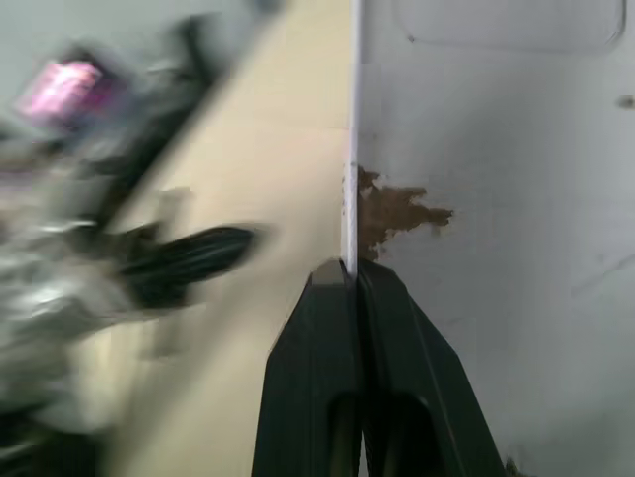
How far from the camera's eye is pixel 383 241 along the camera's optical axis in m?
0.12

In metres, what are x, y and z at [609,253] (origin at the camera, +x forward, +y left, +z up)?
(0.129, -0.100, -0.005)

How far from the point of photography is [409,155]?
13.1 cm

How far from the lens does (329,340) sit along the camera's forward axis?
0.07m

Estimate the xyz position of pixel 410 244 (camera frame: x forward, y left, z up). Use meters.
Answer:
(0.121, -0.030, -0.002)

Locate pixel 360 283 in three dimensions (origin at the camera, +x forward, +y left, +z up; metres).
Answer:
(0.081, -0.010, -0.009)

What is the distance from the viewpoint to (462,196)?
12.8 cm

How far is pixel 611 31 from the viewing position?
166 millimetres

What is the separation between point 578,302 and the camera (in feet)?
0.40

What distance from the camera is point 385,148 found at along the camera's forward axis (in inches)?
5.16

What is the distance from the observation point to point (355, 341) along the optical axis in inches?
2.59

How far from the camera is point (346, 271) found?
0.283 ft

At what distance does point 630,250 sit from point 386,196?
86mm

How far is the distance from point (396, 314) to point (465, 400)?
1.8cm
